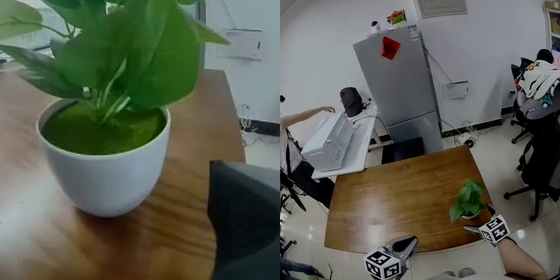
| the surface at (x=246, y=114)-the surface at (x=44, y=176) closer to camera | The surface at (x=44, y=176). |
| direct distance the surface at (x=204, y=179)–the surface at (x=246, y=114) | 141 centimetres. |
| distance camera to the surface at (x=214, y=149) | 21 centimetres. |
